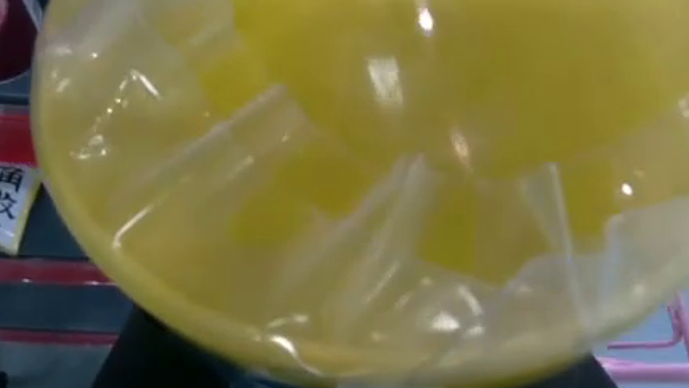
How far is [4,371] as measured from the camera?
1006 millimetres

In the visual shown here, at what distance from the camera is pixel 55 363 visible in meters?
1.035

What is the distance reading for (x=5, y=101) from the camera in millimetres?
296

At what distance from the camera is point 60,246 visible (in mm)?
656

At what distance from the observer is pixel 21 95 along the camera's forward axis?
0.977 feet

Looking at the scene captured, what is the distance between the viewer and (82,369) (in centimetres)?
104.6

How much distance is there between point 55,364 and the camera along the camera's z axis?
1034 mm

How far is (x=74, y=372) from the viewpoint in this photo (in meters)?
1.039
